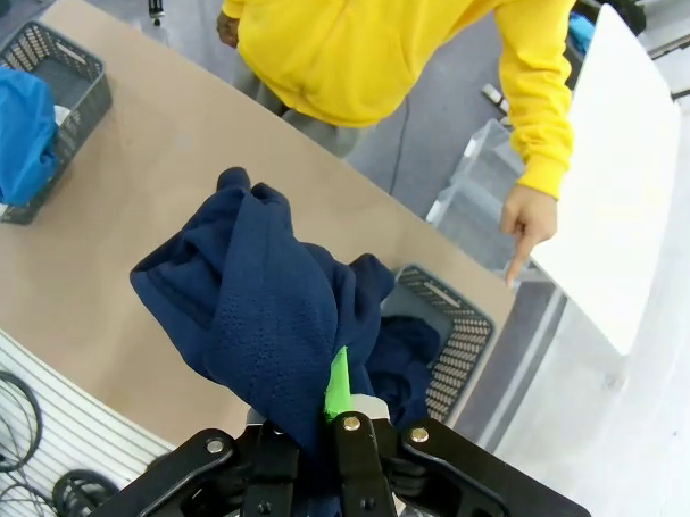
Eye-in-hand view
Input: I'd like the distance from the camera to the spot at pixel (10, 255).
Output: About 55 cm
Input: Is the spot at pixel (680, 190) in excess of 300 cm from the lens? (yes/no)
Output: No
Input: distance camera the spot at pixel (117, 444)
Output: About 72 cm
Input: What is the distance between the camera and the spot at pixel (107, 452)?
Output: About 71 cm
